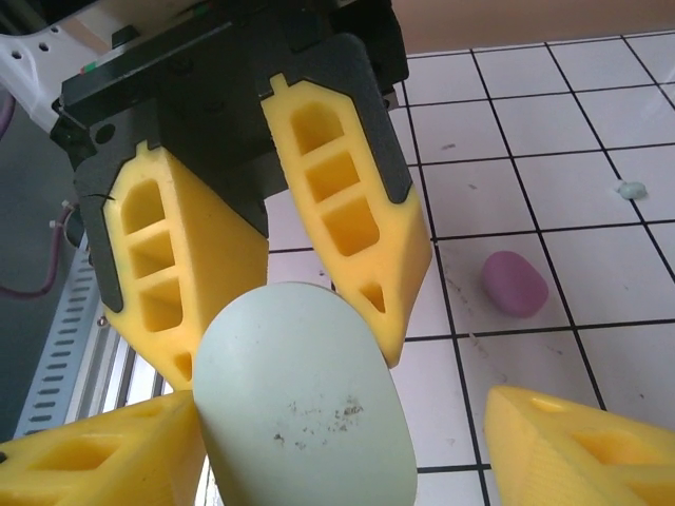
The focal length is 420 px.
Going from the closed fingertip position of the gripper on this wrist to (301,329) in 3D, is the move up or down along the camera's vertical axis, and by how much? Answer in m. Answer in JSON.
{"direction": "up", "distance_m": 0.020}

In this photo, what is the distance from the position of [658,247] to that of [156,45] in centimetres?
44.2

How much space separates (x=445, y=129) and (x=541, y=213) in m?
0.150

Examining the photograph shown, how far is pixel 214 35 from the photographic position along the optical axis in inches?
3.86

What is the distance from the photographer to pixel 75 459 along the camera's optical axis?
0.231ft

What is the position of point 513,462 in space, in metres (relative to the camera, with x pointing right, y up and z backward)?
(0.034, -0.039, -0.079)

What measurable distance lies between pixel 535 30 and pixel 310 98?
63.2cm

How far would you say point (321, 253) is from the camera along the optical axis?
0.088 meters

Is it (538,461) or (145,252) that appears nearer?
(538,461)

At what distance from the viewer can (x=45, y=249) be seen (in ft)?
1.451

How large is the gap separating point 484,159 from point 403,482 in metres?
0.430

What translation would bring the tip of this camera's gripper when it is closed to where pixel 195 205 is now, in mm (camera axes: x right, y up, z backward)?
(-37, 47, -9)

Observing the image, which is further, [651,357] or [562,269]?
[562,269]

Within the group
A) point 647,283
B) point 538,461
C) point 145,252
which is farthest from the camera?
point 647,283

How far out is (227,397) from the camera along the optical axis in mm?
81

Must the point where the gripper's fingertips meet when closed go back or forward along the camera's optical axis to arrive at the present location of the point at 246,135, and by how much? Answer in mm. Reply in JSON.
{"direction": "forward", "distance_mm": 34}

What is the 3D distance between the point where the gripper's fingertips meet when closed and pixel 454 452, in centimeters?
25.1

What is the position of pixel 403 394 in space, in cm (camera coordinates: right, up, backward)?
(5.2, -10.8, -32.8)

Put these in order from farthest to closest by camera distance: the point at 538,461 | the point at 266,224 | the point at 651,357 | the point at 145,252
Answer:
the point at 651,357 → the point at 266,224 → the point at 145,252 → the point at 538,461

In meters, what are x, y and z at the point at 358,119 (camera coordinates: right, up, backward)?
(0.004, 0.029, -0.088)

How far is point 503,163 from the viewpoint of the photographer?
0.449 m

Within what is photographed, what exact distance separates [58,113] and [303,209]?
300 millimetres

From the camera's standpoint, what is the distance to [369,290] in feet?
0.284

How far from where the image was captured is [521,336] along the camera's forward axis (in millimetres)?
346

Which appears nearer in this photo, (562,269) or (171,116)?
(171,116)

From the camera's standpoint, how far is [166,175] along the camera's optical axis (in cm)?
9.6

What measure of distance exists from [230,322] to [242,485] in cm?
3.1
